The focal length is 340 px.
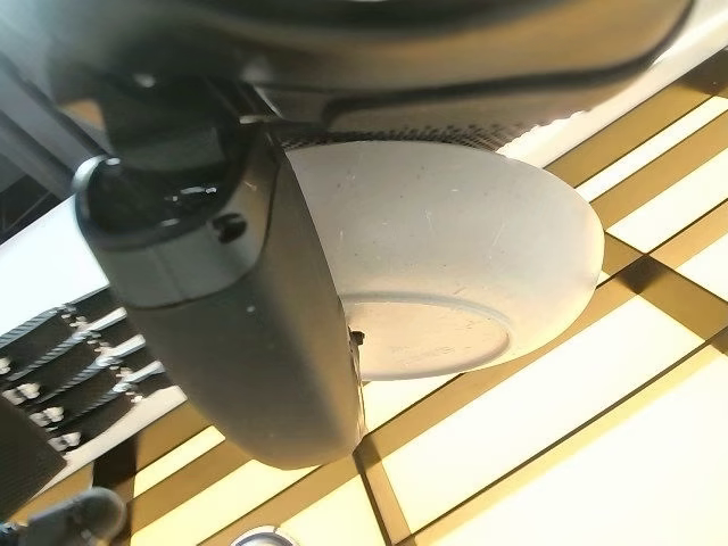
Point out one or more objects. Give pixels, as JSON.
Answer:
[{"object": "plate", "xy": [455, 262]}]

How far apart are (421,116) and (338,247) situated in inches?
1.61

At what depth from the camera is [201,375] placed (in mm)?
65

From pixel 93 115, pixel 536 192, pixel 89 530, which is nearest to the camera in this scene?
pixel 93 115

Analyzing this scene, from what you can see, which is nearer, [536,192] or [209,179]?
[209,179]

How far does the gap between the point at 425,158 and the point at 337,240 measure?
3.2cm

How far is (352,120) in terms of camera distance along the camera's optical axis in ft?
0.219

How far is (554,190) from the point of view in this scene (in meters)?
0.099

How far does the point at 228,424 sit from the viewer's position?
7.6 cm

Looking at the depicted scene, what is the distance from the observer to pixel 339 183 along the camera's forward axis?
0.289 feet

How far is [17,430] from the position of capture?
16.5cm

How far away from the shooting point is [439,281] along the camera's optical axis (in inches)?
4.04

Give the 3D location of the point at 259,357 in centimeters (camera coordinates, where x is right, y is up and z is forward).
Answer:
(-1.9, -1.4, 6.4)

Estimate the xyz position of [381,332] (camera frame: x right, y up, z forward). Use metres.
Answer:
(0.008, -0.020, 0.140)

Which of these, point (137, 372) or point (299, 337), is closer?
point (299, 337)

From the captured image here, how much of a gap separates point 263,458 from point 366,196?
0.071 metres

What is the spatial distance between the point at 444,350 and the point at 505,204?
0.295 ft

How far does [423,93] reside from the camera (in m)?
0.063
